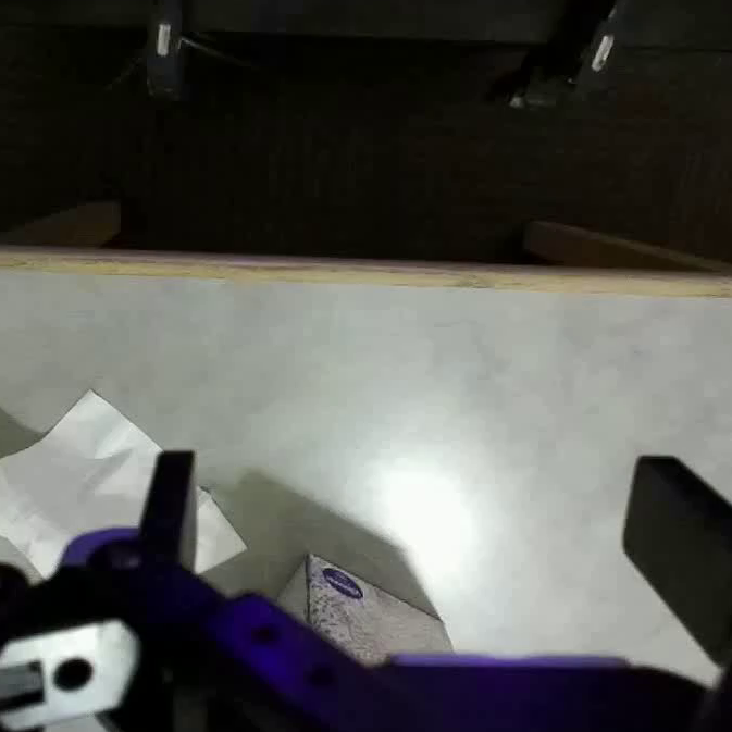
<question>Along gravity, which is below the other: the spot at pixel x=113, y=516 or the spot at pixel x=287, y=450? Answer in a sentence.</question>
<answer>The one that's lower is the spot at pixel x=287, y=450.</answer>
